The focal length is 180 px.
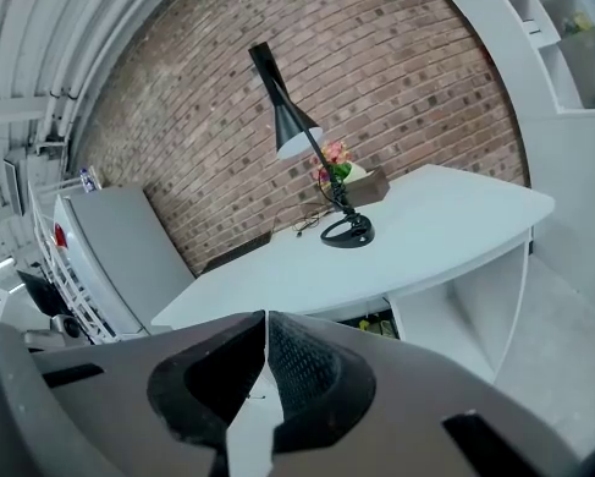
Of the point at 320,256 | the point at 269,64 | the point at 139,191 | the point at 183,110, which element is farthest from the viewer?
the point at 139,191

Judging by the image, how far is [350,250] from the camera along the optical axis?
0.437 m

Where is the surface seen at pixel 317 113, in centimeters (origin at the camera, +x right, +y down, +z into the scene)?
(9.9, -54.1, 70.9)

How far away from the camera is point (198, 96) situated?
731mm

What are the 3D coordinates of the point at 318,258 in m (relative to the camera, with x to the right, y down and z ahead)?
(0.054, 0.052, 0.484)

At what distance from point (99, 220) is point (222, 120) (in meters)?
0.870

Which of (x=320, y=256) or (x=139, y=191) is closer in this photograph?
(x=320, y=256)

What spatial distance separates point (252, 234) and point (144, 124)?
1.043 metres

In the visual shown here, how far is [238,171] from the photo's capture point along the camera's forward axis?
875mm

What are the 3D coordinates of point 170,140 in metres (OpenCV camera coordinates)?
(-0.746, -0.587, 0.854)

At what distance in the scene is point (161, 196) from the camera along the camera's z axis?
3.361 ft

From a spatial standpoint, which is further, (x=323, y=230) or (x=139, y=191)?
(x=139, y=191)

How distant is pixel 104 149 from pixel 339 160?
186.6 cm

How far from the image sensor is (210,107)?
0.751 metres

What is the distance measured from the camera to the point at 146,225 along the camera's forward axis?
36.80 inches

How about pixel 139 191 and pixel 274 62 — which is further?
pixel 139 191

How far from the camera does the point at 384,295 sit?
0.286 m

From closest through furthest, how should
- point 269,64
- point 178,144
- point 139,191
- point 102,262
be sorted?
point 269,64, point 102,262, point 178,144, point 139,191

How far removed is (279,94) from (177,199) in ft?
3.222

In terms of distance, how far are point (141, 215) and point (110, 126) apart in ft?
2.918

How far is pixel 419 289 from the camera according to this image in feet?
0.906

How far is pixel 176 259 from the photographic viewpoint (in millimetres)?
1076

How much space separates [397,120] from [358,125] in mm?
172
